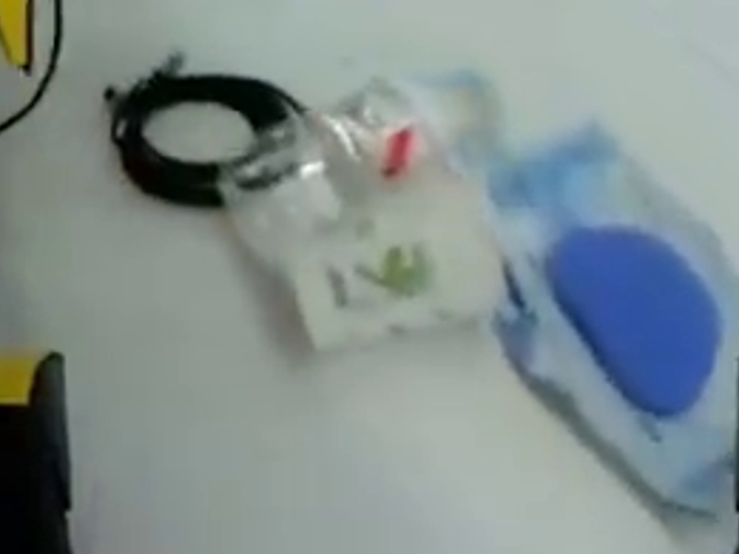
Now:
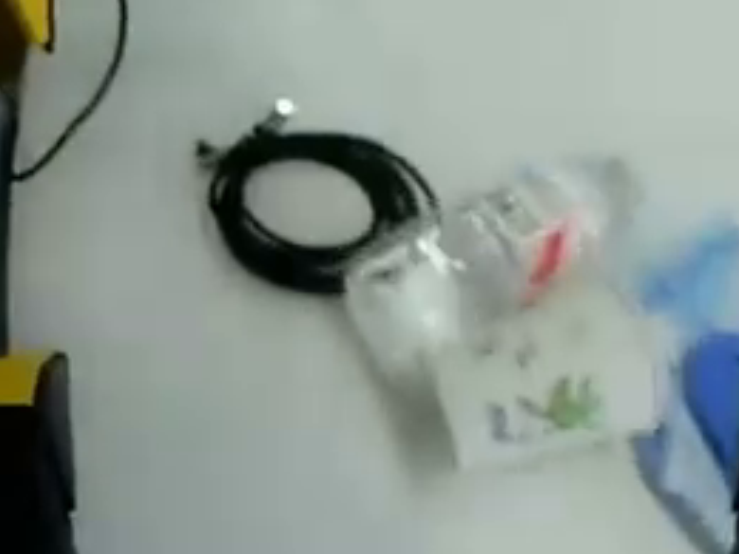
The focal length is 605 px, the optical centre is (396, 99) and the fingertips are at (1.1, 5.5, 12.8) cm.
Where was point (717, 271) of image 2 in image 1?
[585, 175]
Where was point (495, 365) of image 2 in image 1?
[336, 237]
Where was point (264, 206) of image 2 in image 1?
[161, 137]
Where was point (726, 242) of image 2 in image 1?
[594, 150]
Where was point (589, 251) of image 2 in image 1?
[436, 147]
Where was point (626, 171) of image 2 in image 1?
[488, 89]
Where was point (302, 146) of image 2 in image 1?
[201, 89]
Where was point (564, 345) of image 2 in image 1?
[404, 222]
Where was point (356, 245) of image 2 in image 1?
[235, 161]
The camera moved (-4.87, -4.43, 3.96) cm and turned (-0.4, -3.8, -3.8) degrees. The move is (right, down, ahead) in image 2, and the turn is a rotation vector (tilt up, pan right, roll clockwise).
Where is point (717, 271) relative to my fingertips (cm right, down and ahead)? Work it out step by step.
In image 1: (585, 175)
Lens distortion: too large to triangulate
Depth by eye ≈ 27.7 cm
Right of the camera ≈ 16.9 cm
Down from the camera ≈ 9.1 cm
Offset = (right, down, depth) − fingertips = (16.9, 9.1, 27.7) − (1.1, 5.5, 12.8) = (15.8, 3.6, 14.9) cm
Between the fingers? no
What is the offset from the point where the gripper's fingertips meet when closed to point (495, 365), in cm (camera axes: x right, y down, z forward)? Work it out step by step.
In image 1: (336, 237)
Lens distortion: too large to triangulate
Depth by eye ≈ 20.6 cm
Right of the camera ≈ 3.7 cm
Down from the camera ≈ 9.8 cm
Offset = (right, down, depth) − fingertips = (3.7, 9.8, 20.6) − (1.1, 5.5, 12.8) = (2.6, 4.3, 7.8) cm
Between the fingers? no
